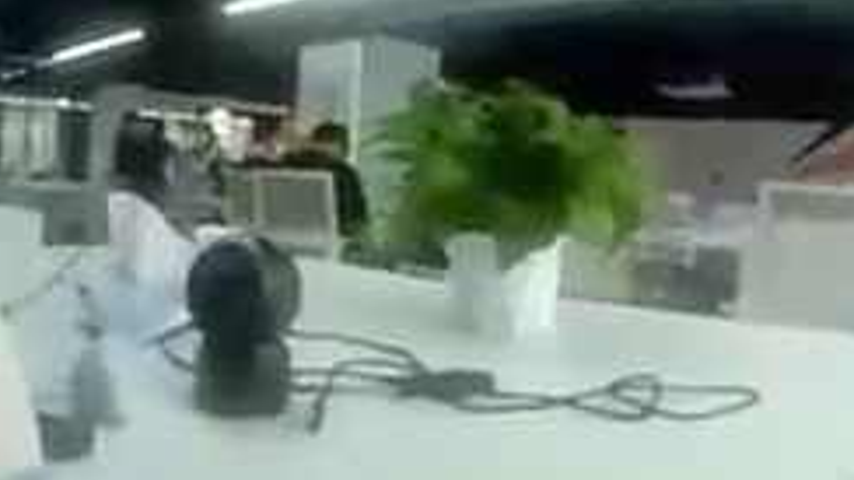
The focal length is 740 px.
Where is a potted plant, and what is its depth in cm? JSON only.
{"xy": [512, 176], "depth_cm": 84.7}
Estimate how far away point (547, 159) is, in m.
0.845
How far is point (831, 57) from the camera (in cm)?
506.1
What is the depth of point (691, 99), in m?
5.259
